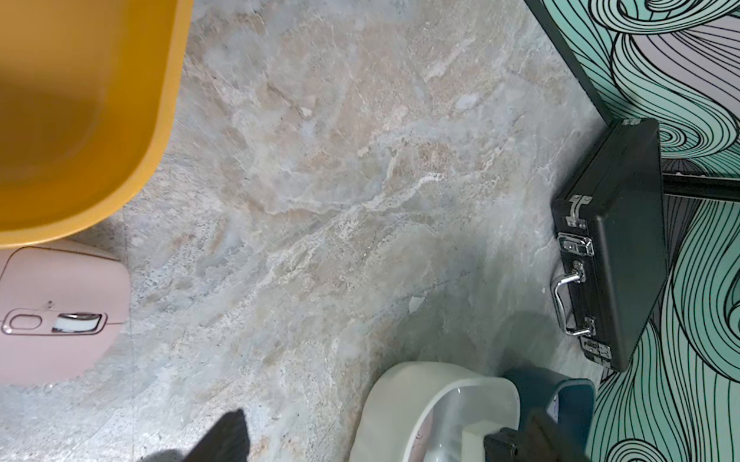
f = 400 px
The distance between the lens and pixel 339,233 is 0.29 meters.
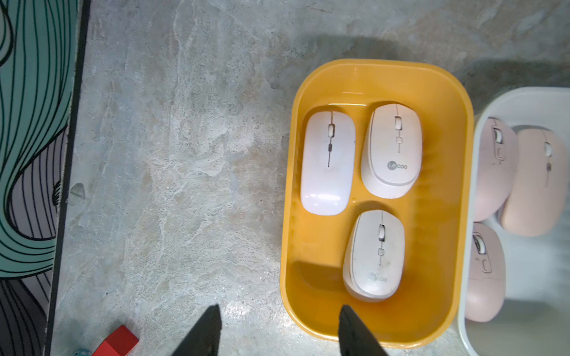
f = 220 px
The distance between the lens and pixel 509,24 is 0.27 meters.
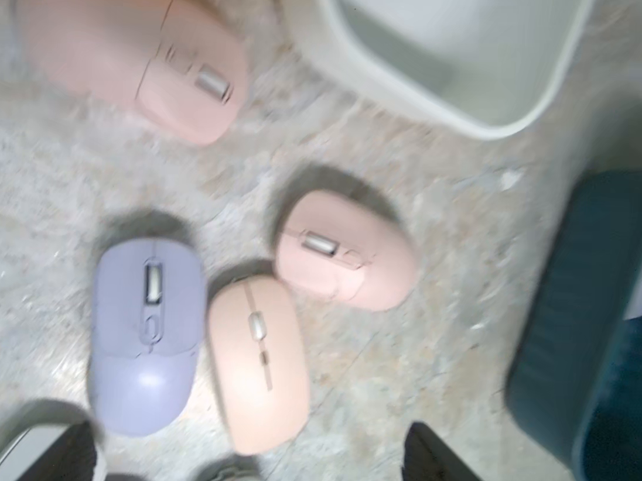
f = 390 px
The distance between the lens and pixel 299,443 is 0.29 meters.
